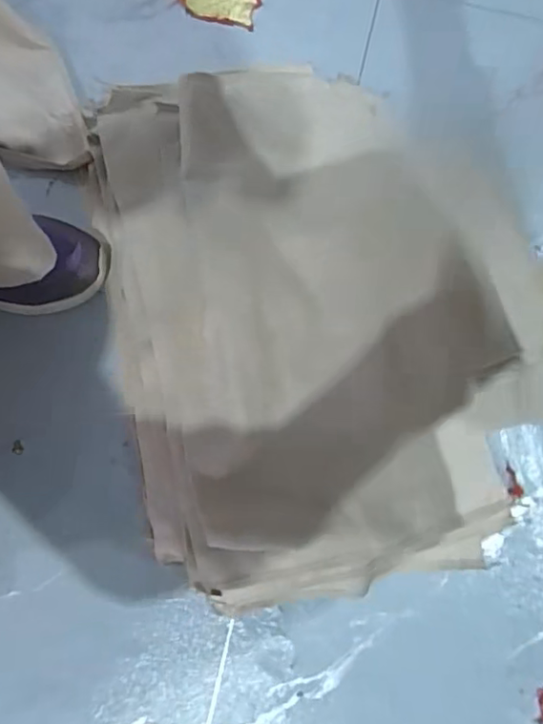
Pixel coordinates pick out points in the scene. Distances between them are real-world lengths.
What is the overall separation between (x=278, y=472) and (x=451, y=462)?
16.0 cm

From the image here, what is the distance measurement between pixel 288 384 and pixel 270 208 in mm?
176

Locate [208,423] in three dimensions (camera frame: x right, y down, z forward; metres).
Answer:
(-0.058, 0.055, 0.515)

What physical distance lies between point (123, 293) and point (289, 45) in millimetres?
389

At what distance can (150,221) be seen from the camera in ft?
1.843

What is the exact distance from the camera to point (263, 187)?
1.811 ft

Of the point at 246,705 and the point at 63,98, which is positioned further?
the point at 63,98

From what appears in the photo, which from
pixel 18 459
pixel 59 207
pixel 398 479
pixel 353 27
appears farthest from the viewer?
pixel 353 27

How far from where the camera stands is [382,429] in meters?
0.501

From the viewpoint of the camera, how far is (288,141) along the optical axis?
0.566 m

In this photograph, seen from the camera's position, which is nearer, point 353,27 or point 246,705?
point 246,705

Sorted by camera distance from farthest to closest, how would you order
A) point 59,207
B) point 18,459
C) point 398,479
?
point 59,207 > point 18,459 > point 398,479

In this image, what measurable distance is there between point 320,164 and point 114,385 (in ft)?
1.021

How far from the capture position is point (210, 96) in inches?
21.87

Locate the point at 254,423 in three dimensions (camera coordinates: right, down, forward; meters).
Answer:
(-0.016, 0.054, 0.510)

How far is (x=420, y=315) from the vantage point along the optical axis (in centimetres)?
52.6

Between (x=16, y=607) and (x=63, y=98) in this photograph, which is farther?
(x=63, y=98)

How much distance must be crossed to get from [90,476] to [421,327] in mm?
352

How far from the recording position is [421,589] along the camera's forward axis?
1.858 ft

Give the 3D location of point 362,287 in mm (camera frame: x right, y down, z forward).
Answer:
(85, -71, 527)

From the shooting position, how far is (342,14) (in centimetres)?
70.1

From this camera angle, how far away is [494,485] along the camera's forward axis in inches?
21.27

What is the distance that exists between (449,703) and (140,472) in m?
0.360
